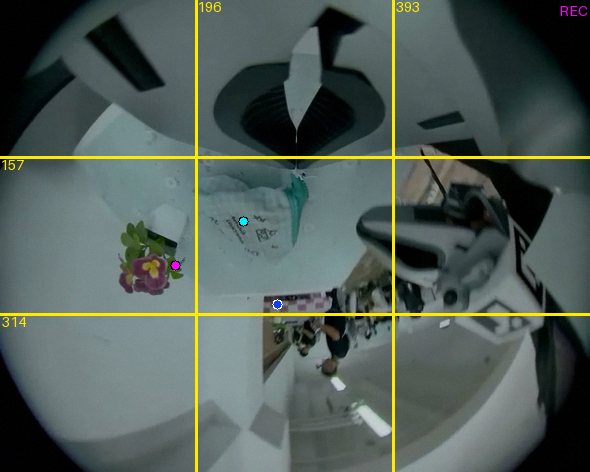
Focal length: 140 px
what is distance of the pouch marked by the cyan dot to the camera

16.4 centimeters

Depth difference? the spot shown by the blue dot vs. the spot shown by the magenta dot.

113.2 centimeters

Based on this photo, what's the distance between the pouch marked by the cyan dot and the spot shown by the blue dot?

136.2 centimeters

